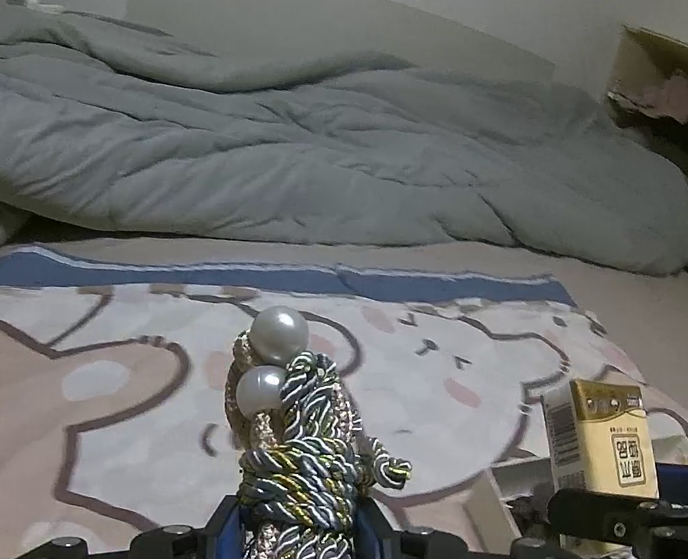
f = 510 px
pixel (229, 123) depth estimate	81 centimeters
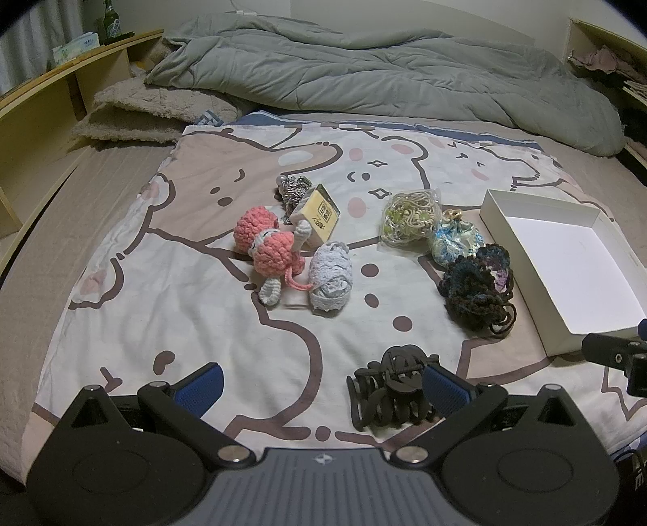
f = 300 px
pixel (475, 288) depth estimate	28 centimeters
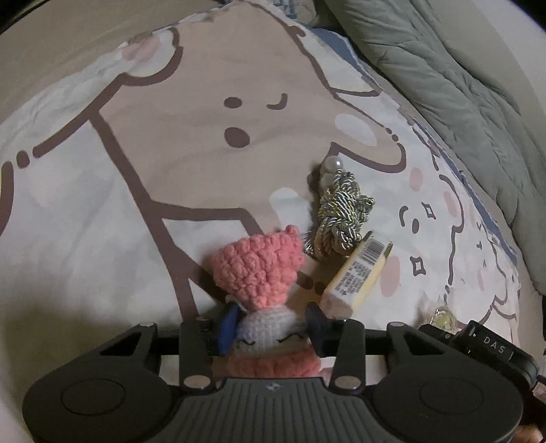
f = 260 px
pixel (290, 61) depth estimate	27 centimeters
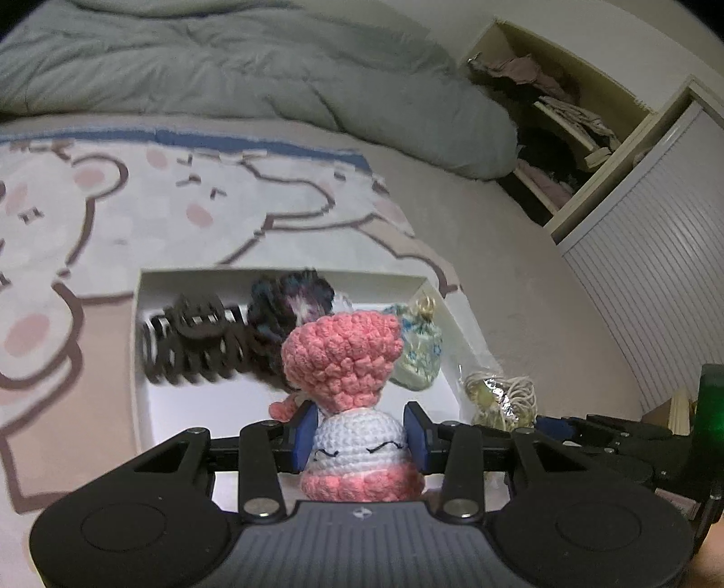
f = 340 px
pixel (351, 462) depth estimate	12 centimeters
